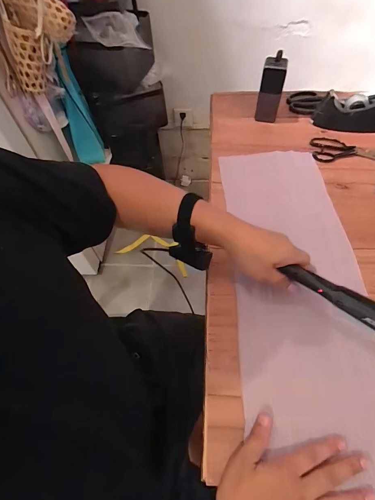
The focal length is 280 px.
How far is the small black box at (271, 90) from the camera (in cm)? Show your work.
Endpoints: (279, 49), (265, 122)
Physical size ≈ 18.0 cm
Size in the image = √((279 − 265)² + (122 − 49)²) = 74 px
Distance from the camera = focal length × physical size / size in the image = 280 × 18.0 / 74 = 68.1 cm
